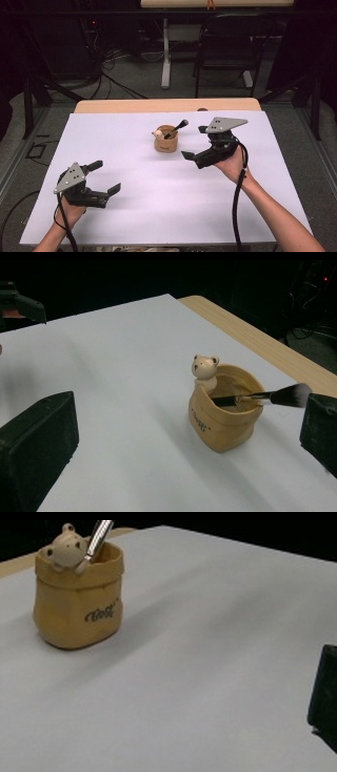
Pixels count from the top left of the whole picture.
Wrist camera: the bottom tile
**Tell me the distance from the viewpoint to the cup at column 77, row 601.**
Estimated at 11.2 in.

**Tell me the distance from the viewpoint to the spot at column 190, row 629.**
Estimated at 14.3 in.

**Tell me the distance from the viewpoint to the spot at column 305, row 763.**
Estimated at 9.2 in.

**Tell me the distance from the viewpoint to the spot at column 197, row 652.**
Estimated at 12.9 in.

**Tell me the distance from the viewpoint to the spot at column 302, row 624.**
Estimated at 15.6 in.

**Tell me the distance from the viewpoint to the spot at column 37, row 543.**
Estimated at 52.8 in.

